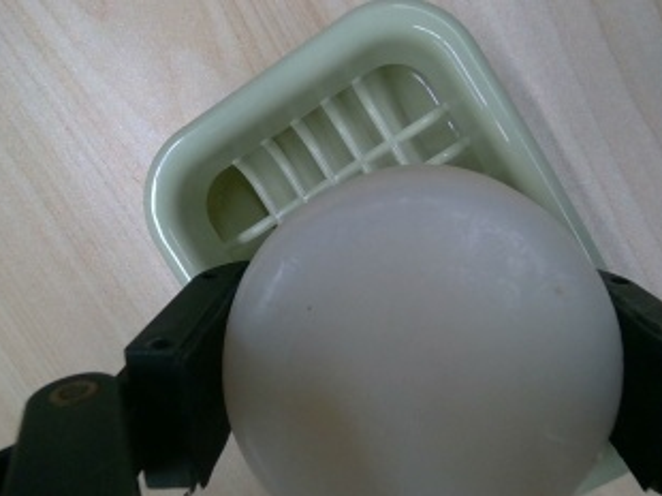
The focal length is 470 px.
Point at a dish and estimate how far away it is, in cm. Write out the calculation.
Pixel: (336, 65)
Edges: (163, 146), (528, 133)
Apparent span = √((528 − 163)² + (146 − 133)²) = 365 px
Actual span ≈ 8.0 cm
Distance = focal length × actual span / apparent span = 470 × 8.0 / 365 = 10.3 cm
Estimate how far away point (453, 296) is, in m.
0.070
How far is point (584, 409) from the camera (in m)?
0.073
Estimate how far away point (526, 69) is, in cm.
12.6
